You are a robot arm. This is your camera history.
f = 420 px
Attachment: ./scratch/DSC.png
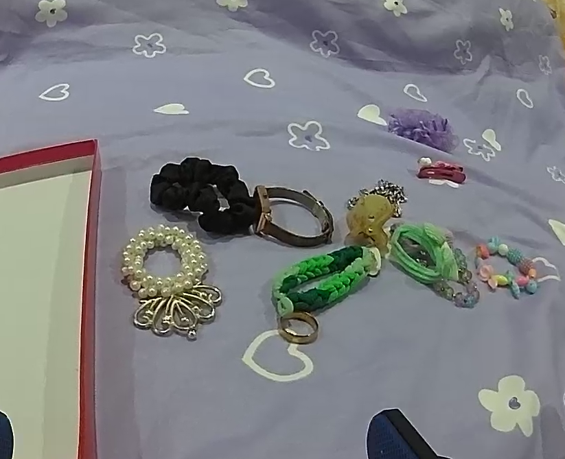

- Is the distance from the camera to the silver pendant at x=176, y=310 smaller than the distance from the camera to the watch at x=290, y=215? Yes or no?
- yes
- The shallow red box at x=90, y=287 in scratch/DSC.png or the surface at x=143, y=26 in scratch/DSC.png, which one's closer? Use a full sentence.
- Depth-wise, of the surface at x=143, y=26 in scratch/DSC.png and the shallow red box at x=90, y=287 in scratch/DSC.png, the nearer is the shallow red box at x=90, y=287 in scratch/DSC.png.
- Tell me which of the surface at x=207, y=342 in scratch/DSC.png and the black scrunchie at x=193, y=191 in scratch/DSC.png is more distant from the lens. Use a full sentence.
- Between the black scrunchie at x=193, y=191 in scratch/DSC.png and the surface at x=207, y=342 in scratch/DSC.png, the one that lies farther from the camera is the black scrunchie at x=193, y=191 in scratch/DSC.png.
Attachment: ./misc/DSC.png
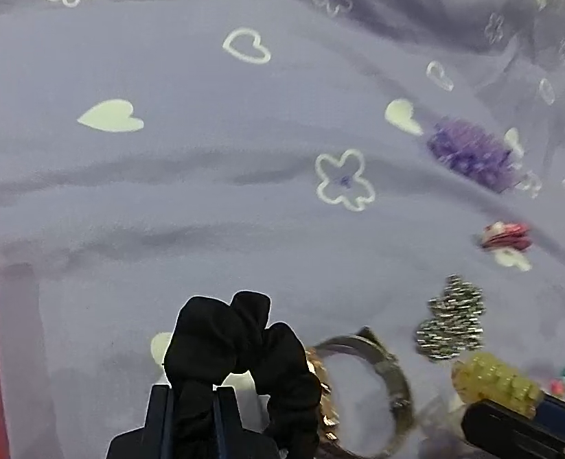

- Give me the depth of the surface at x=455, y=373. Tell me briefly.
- The surface at x=455, y=373 sits 171 mm from the camera.
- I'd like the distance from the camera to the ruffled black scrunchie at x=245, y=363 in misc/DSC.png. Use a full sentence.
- The ruffled black scrunchie at x=245, y=363 in misc/DSC.png lies at roughly 119 mm from the camera.
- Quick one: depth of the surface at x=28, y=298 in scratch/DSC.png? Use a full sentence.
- The surface at x=28, y=298 in scratch/DSC.png is at a depth of 223 mm.
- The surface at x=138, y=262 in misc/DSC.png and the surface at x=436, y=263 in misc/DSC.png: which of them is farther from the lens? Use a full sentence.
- Looking at the surface at x=138, y=262 in misc/DSC.png and the surface at x=436, y=263 in misc/DSC.png, the one further back is the surface at x=436, y=263 in misc/DSC.png.
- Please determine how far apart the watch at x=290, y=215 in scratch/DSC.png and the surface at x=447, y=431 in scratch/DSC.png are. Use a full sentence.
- As the crow flies, the watch at x=290, y=215 in scratch/DSC.png to the surface at x=447, y=431 in scratch/DSC.png is 196 mm.
